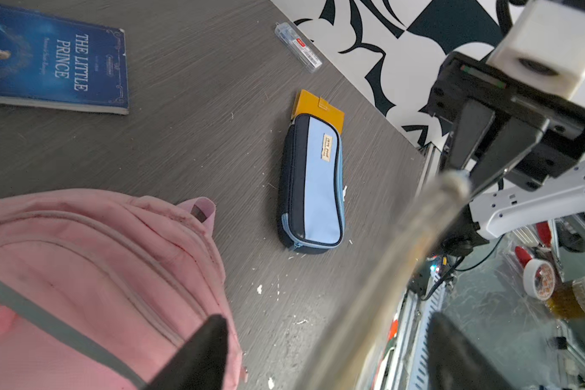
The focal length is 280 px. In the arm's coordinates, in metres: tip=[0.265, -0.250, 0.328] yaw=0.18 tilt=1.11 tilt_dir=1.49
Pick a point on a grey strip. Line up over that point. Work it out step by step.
Grey strip: at (80, 341)
Where the gripper would land: (190, 360)
Gap right in the picture: about -0.094 m
Gap up in the picture: about 0.008 m
Picture right, in the arm's axes = (cos(yaw), sin(yaw)) = (cos(0.18), sin(0.18)) = (0.984, 0.179)
Picture up, in the arm's axes = (-sin(yaw), cos(yaw)) = (-0.179, 0.984)
Move = gap right * picture right + gap up * picture up = -0.094 * (0.984, 0.179) + 0.008 * (-0.179, 0.984) = (-0.094, -0.009) m
New position = tip + move = (0.265, -0.250) + (-0.094, -0.009) = (0.171, -0.259) m
Distance to move = sqrt((-0.094)^2 + (-0.009)^2) = 0.094 m
Lined up before moving (within 0.02 m)? 0.094 >= 0.02, so no
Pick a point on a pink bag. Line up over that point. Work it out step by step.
Pink bag: at (103, 266)
Where the gripper would land: (190, 360)
Gap right in the picture: about -0.099 m
Gap up in the picture: about 0.062 m
Picture right, in the arm's axes = (cos(yaw), sin(yaw)) = (cos(0.18), sin(0.18)) = (0.984, 0.179)
Picture up, in the arm's axes = (-sin(yaw), cos(yaw)) = (-0.179, 0.984)
Move = gap right * picture right + gap up * picture up = -0.099 * (0.984, 0.179) + 0.062 * (-0.179, 0.984) = (-0.109, 0.043) m
New position = tip + move = (0.265, -0.250) + (-0.109, 0.043) = (0.156, -0.207) m
Distance to move = sqrt((-0.109)^2 + 0.043^2) = 0.117 m
Lined up before moving (within 0.02 m)? 0.117 >= 0.02, so no
